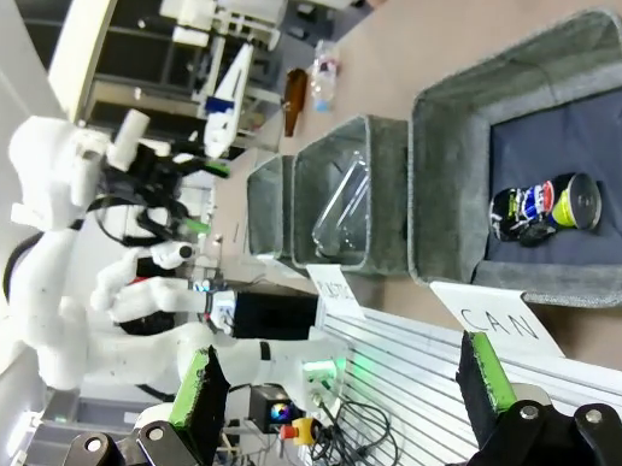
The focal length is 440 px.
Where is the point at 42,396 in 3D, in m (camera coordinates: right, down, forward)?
(-3.334, 1.984, 4.465)

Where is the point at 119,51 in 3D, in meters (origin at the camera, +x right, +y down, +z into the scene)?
(-2.454, -2.335, 4.953)

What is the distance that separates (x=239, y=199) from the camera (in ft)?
7.378

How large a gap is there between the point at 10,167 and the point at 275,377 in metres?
3.529

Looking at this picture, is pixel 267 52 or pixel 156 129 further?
pixel 156 129

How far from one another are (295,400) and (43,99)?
429.5cm

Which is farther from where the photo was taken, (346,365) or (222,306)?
(222,306)

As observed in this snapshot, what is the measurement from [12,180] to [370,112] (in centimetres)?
380.8

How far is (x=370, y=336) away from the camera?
0.960 m

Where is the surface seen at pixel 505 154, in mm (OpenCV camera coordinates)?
(220, -91, 462)

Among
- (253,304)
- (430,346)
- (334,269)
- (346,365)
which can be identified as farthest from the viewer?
(253,304)

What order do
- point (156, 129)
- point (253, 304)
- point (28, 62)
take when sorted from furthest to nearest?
1. point (156, 129)
2. point (28, 62)
3. point (253, 304)

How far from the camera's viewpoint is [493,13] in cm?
50.7

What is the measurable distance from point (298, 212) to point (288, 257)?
0.117 m

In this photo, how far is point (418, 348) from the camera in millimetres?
796

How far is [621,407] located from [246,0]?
13.226ft

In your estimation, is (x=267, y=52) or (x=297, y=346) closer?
(x=297, y=346)

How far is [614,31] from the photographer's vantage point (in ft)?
0.856

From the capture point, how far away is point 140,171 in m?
0.569

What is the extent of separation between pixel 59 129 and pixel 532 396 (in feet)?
2.153

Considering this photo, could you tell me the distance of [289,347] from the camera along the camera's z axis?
1.086 m

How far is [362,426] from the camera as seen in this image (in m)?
0.920

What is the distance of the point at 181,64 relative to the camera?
521.3 cm
